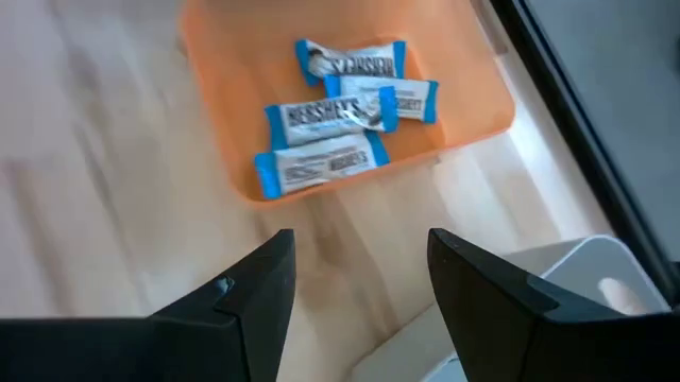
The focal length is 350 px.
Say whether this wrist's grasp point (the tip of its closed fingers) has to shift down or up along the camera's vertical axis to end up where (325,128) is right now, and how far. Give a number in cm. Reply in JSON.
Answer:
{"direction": "up", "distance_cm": 5.9}

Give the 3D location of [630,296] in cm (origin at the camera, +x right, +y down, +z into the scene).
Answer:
(18.1, 6.7, 21.2)

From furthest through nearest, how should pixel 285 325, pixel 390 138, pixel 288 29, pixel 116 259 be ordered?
pixel 390 138 > pixel 288 29 > pixel 116 259 > pixel 285 325

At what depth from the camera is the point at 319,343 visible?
0.746ft

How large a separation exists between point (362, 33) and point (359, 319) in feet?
0.708

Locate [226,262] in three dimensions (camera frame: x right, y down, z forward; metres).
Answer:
(-0.073, 0.048, 0.225)

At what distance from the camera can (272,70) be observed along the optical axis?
258mm

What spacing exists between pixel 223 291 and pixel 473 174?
25.4cm

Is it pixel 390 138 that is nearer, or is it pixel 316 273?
pixel 316 273

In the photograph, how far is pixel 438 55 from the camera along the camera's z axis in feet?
0.887

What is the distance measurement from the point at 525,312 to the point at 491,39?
1.039 feet

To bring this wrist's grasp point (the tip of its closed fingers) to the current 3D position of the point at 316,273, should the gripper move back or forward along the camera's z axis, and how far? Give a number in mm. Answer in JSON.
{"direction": "forward", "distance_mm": 127}

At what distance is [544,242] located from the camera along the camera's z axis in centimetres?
28.3

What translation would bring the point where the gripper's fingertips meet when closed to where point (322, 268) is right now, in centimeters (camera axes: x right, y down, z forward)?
(-2.2, 3.7, 12.9)

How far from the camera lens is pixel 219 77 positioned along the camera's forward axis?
0.248 m

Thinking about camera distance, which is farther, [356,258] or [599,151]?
[599,151]

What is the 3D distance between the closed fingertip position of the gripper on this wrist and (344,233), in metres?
0.138

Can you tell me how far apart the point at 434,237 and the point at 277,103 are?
18.2 cm

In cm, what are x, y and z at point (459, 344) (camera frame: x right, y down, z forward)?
(3.1, 4.0, 8.9)

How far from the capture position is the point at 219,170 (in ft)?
0.775

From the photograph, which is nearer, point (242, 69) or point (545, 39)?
point (242, 69)

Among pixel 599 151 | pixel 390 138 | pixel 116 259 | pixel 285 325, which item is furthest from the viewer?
pixel 599 151

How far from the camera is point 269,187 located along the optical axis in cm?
22.9

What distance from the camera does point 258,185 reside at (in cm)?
23.9

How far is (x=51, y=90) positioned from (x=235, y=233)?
0.151 meters

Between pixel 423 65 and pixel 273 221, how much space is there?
0.177m

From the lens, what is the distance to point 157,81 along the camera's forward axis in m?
0.239
